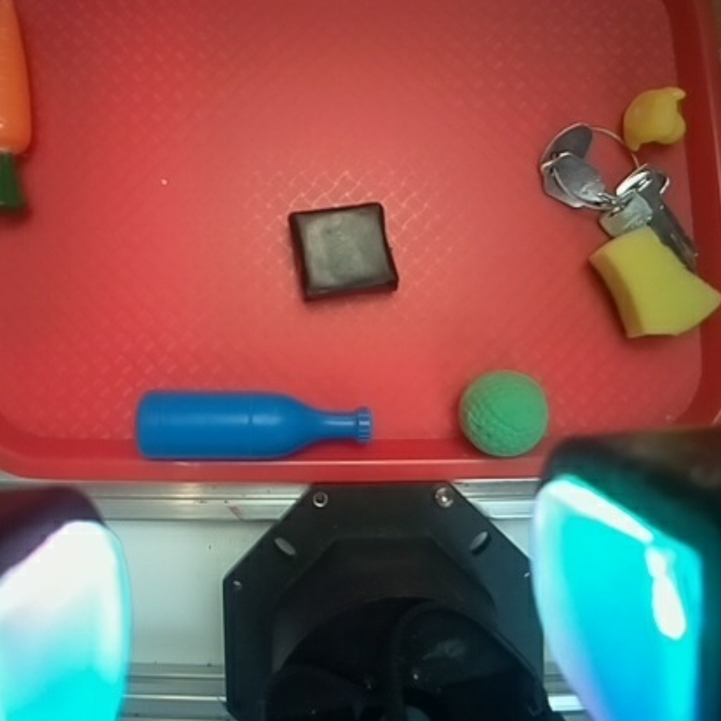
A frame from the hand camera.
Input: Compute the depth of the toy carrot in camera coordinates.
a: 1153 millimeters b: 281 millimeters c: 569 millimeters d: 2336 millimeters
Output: b
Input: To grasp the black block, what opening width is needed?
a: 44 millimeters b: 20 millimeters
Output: a
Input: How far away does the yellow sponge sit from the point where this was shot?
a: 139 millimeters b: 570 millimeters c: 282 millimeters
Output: c
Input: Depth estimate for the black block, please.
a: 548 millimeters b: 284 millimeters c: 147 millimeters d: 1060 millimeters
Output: b
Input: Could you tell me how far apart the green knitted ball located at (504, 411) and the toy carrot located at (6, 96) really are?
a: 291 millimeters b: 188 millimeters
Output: a
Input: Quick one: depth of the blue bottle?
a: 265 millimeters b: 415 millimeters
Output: a
